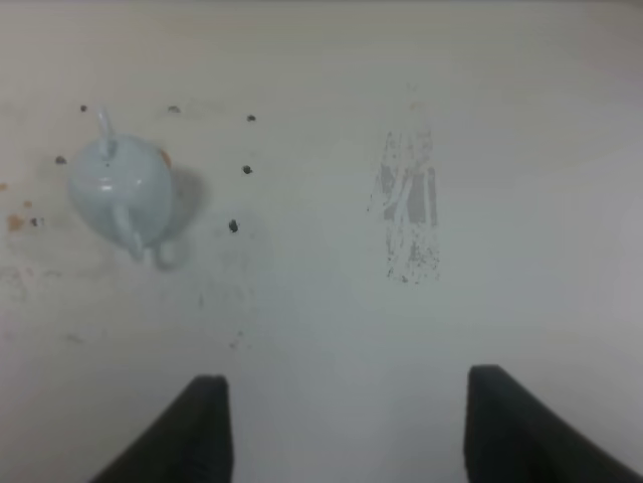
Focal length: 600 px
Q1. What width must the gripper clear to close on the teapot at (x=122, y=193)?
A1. About 0.078 m.

